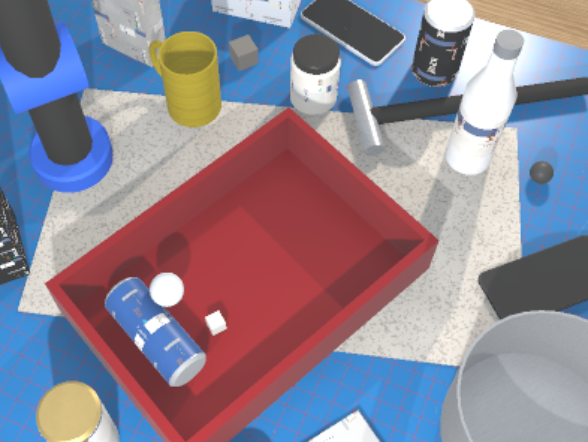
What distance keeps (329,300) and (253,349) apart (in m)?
0.11

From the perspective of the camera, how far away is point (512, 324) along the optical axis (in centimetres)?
90.6

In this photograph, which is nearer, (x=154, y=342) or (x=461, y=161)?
(x=154, y=342)

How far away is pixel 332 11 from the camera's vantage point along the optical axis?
4.072 ft

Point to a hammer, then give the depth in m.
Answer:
(442, 107), 1.136 m

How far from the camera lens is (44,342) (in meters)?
0.98

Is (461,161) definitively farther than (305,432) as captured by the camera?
Yes

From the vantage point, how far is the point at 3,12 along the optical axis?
790 mm

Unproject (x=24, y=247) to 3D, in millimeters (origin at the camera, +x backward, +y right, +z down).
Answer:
(-1044, -348, 35)

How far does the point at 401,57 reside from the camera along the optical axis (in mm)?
1210

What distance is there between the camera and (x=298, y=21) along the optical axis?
4.071 ft

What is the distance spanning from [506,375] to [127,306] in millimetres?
442

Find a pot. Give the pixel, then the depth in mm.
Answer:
[558,415], 953 mm

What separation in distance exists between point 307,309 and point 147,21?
453mm

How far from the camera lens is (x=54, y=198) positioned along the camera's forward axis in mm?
1079

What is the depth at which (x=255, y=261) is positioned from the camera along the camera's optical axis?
3.403 ft

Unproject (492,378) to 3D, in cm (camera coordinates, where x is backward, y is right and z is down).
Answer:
(-97.2, 22.7, 17.9)

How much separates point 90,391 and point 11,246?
0.23m

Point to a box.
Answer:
(124, 2)
